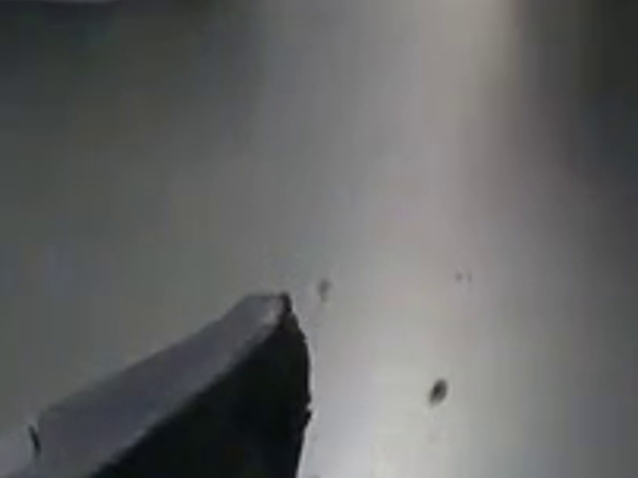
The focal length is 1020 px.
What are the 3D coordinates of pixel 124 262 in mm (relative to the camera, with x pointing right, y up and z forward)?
(-53, -6, 315)

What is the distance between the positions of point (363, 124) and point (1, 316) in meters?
0.114

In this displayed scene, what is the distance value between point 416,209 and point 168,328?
7.6 cm

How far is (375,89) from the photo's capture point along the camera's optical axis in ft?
1.046

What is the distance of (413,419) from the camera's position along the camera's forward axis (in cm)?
27.4

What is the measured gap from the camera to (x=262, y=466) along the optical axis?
0.097 m

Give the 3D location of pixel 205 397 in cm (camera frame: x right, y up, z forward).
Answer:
(-0.8, -1.2, 8.6)

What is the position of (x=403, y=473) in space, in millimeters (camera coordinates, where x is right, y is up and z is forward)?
(23, -60, 270)

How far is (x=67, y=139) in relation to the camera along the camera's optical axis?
337mm

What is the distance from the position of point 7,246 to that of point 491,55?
0.152 meters

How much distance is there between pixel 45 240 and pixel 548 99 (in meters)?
0.152

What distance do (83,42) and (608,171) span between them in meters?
0.175

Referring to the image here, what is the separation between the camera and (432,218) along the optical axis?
29.7 cm

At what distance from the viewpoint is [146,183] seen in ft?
1.064

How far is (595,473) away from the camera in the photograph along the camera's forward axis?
0.256 metres

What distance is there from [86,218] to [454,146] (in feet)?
0.358

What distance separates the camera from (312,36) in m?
0.332

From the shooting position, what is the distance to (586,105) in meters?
0.298
